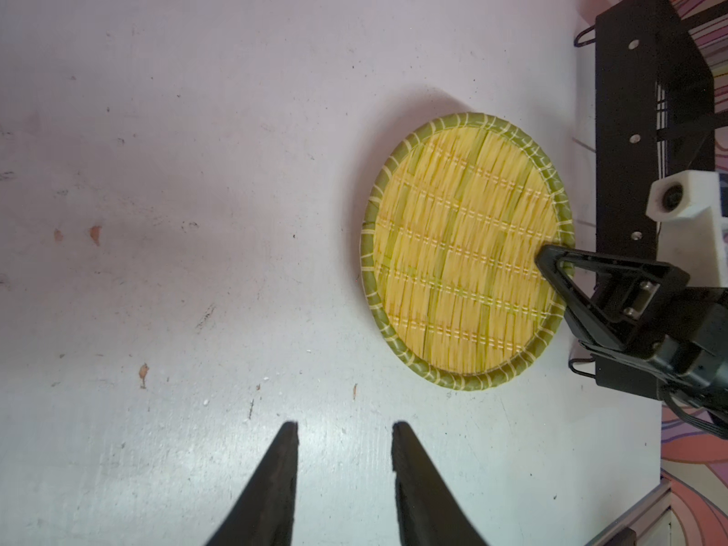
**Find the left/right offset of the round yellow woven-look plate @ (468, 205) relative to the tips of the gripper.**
9.1 cm to the right

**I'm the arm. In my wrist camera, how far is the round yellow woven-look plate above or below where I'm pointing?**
2.5 cm up

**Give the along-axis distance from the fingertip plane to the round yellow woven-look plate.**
approximately 15.8 cm

